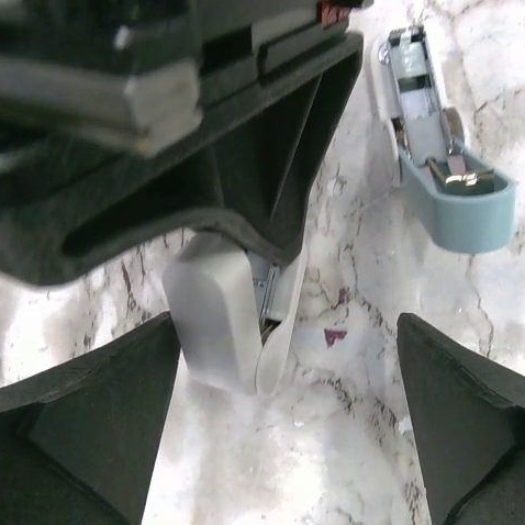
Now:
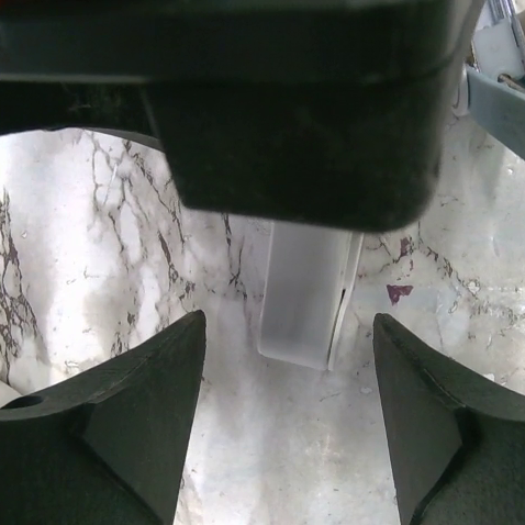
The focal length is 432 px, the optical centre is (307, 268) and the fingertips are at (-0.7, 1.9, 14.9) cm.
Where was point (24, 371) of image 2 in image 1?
out of view
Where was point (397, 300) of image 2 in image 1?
[332, 343]
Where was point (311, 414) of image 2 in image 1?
[246, 443]
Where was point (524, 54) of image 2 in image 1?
[448, 143]
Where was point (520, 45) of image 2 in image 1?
[445, 135]
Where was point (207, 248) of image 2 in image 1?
[164, 281]
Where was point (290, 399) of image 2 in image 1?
[229, 427]
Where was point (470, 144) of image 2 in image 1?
[405, 212]
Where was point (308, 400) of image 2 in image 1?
[245, 429]
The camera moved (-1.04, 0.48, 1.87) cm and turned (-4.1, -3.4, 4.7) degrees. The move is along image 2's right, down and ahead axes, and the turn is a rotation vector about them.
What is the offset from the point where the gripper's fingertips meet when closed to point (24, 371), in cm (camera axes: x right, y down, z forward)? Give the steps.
In image 1: out of view, so can't triangulate
Estimated depth ≈ 18.6 cm
Right of the camera ≈ -12.4 cm
Down from the camera ≈ 4.5 cm
Offset = (right, down, depth) - fingertips = (-12.4, 4.5, 18.6) - (-0.7, 1.9, 14.9) = (-11.7, 2.6, 3.7) cm
Would closing now pinch that exact spot? no
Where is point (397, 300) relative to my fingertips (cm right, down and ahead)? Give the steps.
In image 1: (332, 343)
Lens distortion: small
Without the rotation = (332, 343) rotated by (4.1, 3.4, -4.7) degrees = (362, 309)
Parallax in x = 362 - 397 = -35 px
Pixels from centre = 362 - 307 = 55 px
Depth = (focal length · move right - pixels from centre · move ahead) / parallax = (432 · (-1.04) - 55 · 1.87) / (-35) = (-449.28 - 102.85) / (-35) = -552.13 / (-35) = 15.8 cm
Right of the camera = (x - centre x) · depth / focal length = (397 - 307) · 15.8 / 432 = 3.3 cm
Down from the camera = (y - centre y) · depth / focal length = (300 - 268) · 15.8 / 432 = 1.2 cm
Offset = (right, down, depth) - fingertips = (3.3, 1.2, 15.8) - (-0.7, 1.9, 14.9) = (4.0, -0.7, 0.9) cm
Would closing now pinch that exact spot? maybe
